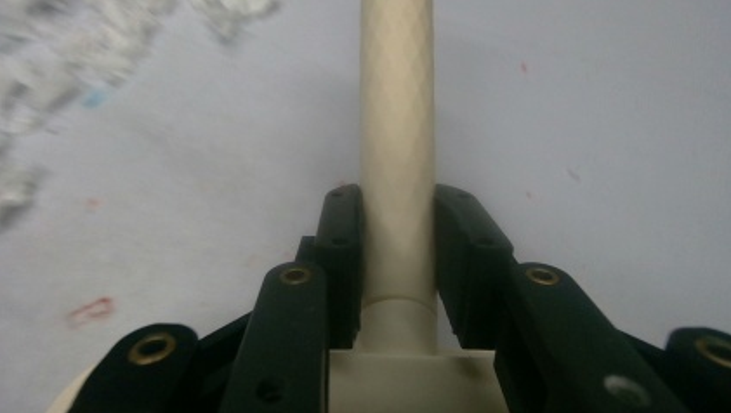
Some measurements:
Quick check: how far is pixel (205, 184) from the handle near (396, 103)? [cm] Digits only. 10.4
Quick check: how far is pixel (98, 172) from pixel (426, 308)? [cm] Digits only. 16.1
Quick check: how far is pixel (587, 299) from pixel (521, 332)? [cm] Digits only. 1.3
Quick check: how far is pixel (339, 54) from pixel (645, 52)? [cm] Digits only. 16.4
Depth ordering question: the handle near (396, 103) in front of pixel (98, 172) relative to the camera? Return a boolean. true
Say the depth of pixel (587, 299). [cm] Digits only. 6.5
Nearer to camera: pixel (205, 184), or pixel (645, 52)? pixel (205, 184)
